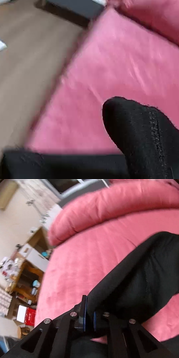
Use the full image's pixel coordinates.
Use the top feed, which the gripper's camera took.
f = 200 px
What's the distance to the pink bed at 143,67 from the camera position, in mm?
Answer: 451 millimeters, roughly.
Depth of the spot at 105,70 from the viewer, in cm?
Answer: It's 38.7 centimeters away.
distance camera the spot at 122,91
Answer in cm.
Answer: About 35.2 centimeters.
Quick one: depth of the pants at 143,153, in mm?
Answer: The pants at 143,153 sits about 91 millimeters away.
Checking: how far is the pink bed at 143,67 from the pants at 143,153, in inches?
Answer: Roughly 15.0 inches in a straight line.
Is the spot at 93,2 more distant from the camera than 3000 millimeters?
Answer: No
